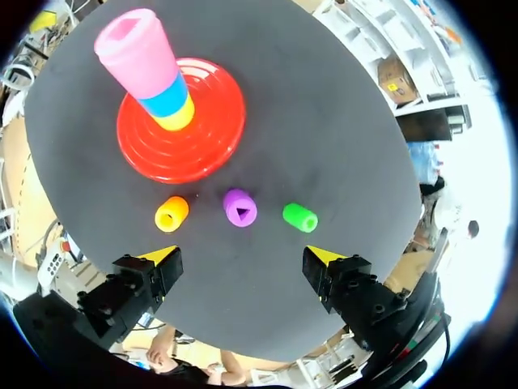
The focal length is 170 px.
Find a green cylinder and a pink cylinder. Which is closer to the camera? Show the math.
Green cylinder: pixel (301, 218), depth: about 19.3 cm
Pink cylinder: pixel (144, 74), depth: about 6.5 cm
Depths: 6.5 < 19.3
Closer: pink cylinder
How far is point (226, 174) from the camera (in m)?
0.217
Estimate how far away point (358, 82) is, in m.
0.245
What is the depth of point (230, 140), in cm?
19.3
